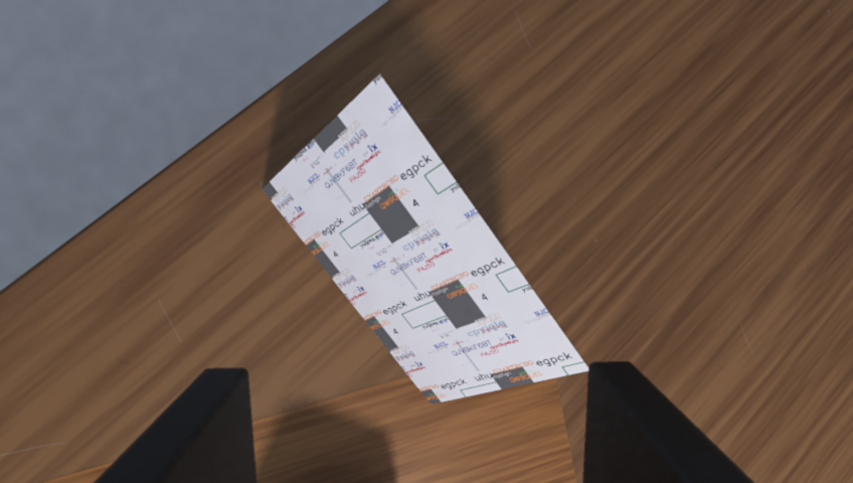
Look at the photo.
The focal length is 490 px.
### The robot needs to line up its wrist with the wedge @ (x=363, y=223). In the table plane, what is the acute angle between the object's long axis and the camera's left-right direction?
53 deg

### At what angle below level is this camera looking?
75 deg

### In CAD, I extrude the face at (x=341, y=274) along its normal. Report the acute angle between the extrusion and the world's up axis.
54 deg

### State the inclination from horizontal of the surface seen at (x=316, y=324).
0 deg

